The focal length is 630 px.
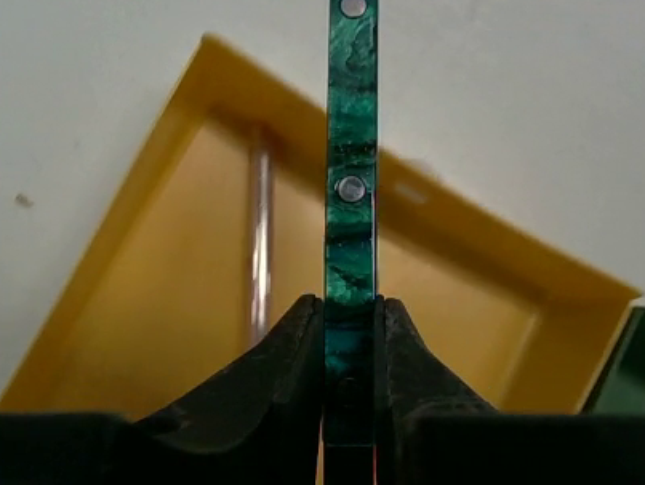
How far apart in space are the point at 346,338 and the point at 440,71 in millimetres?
190

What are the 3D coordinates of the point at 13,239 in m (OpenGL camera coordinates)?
(-0.120, 0.001, -0.255)

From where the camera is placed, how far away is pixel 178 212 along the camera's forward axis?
262 mm

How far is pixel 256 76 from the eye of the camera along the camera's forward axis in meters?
0.211

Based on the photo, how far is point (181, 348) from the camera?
0.260 metres

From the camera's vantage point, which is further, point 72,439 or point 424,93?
point 424,93

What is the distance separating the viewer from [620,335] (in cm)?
23.1

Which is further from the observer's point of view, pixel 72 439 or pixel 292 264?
pixel 292 264

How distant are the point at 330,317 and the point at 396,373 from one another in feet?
0.131

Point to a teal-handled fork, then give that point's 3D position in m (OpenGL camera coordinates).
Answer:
(352, 108), at (0.007, 0.031, -0.146)

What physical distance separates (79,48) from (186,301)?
0.366ft

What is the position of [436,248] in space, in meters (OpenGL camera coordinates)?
(0.051, -0.003, -0.276)

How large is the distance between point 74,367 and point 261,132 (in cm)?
11.9

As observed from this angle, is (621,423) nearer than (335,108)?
Yes

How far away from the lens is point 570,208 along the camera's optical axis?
293mm

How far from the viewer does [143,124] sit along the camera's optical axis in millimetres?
265

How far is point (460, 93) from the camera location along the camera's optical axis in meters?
0.287

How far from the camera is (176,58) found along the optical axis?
26.8 centimetres

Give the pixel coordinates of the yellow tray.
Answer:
[138, 308]
